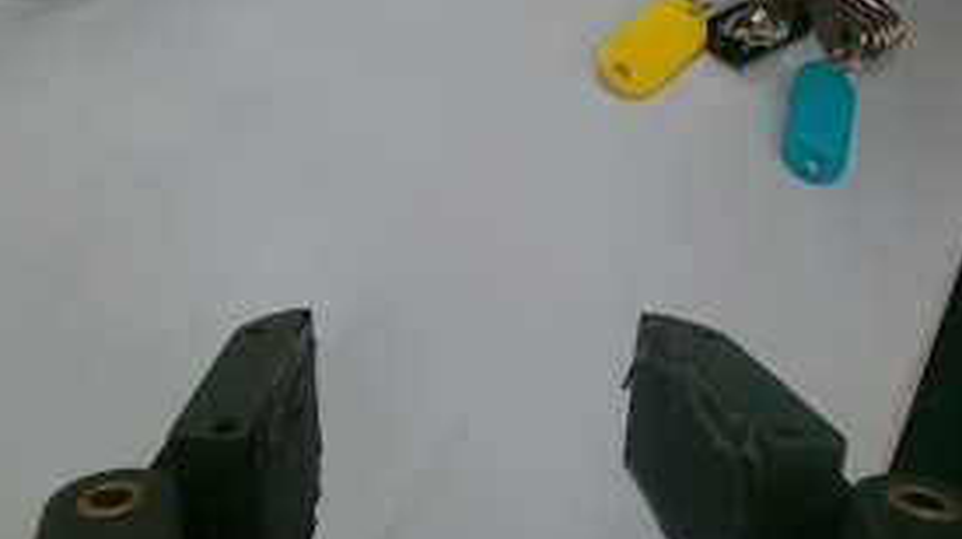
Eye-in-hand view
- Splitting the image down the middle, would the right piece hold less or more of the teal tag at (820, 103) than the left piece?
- More
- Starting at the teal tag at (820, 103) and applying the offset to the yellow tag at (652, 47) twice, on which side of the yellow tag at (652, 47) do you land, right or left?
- Left
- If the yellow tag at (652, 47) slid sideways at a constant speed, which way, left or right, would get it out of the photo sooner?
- Right
